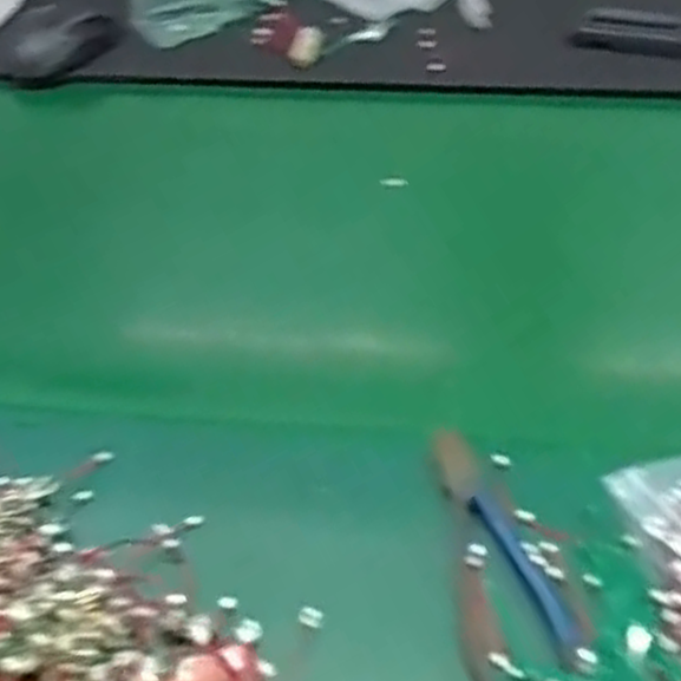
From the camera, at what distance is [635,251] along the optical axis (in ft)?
2.56

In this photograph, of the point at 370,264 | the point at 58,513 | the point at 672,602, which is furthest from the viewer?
the point at 370,264

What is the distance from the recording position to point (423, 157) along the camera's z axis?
2.476ft

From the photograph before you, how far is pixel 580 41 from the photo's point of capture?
0.83 m

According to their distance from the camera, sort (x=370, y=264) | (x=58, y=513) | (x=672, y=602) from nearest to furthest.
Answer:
(x=672, y=602) → (x=58, y=513) → (x=370, y=264)

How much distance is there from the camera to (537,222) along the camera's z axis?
2.504ft

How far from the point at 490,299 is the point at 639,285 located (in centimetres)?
12.6

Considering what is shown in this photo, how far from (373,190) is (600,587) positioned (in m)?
0.39

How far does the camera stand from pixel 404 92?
80.2 centimetres

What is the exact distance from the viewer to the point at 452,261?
2.517ft

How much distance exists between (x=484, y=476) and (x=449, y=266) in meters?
0.30

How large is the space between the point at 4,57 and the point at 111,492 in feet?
1.72

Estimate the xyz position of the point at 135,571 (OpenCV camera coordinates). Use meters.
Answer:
(-0.096, 0.106, 0.464)

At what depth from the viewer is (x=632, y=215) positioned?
0.77 meters

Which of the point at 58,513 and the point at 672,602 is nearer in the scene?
the point at 672,602

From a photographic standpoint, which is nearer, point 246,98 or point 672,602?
point 672,602

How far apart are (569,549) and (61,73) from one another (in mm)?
639

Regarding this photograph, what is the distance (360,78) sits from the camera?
0.82 metres

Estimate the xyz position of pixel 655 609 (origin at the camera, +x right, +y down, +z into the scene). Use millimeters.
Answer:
(140, 117, 433)

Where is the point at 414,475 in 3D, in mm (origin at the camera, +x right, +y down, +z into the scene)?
(39, 67, 496)

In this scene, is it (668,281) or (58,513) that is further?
(668,281)

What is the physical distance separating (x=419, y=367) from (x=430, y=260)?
0.296ft

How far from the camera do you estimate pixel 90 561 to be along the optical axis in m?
0.46
